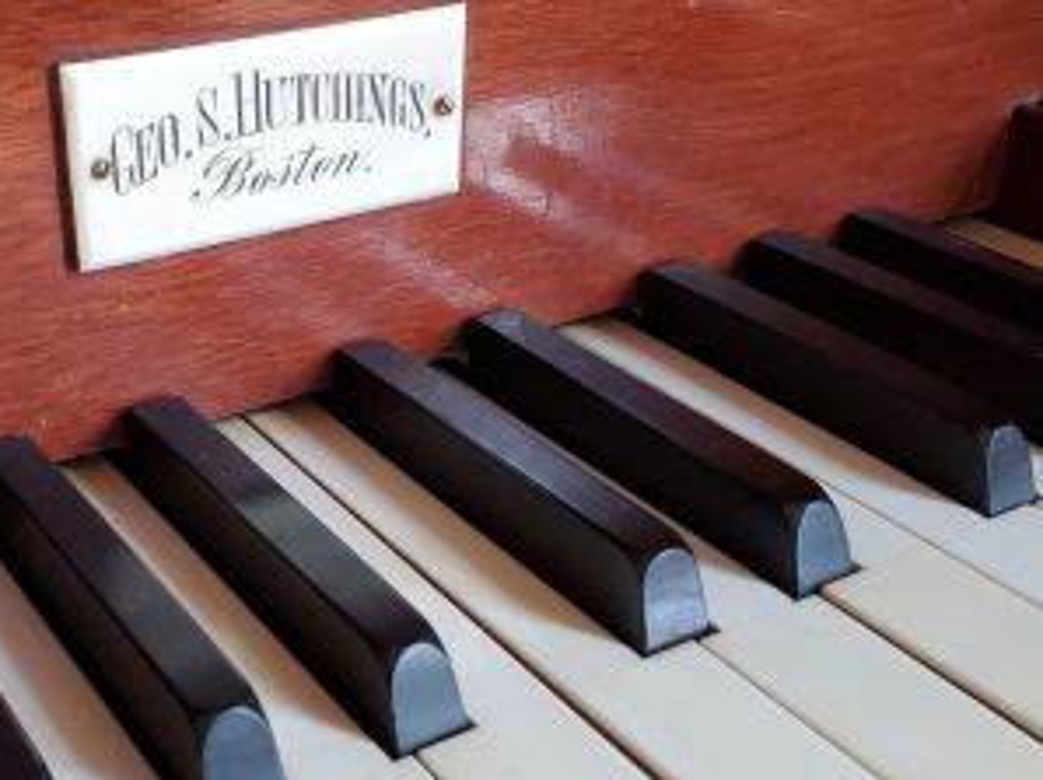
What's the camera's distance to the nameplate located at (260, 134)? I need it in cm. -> It's roughly 43.2 centimeters from the lens.
